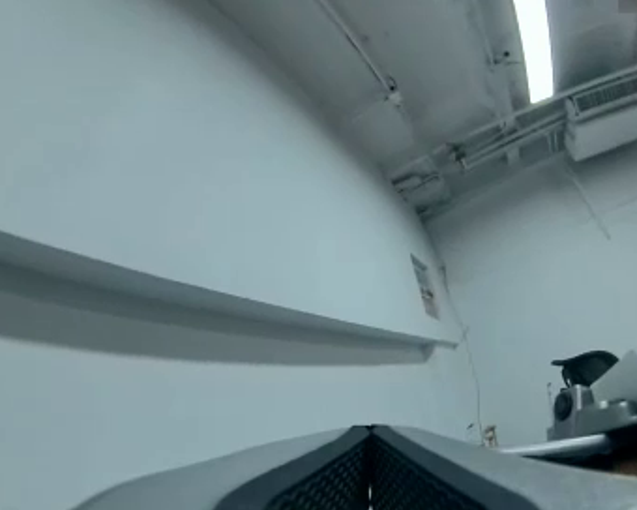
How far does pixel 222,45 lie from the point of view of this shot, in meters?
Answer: Approximately 1.256 meters.
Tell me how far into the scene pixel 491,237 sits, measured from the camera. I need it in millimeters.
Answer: Close to 2666 millimeters.
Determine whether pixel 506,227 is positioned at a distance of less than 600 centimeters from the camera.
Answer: Yes.
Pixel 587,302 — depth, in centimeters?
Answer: 184.9 centimeters.
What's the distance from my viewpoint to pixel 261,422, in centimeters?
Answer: Maybe 81.6 centimeters.
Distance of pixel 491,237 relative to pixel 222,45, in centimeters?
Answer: I'd say 284.3 centimeters.
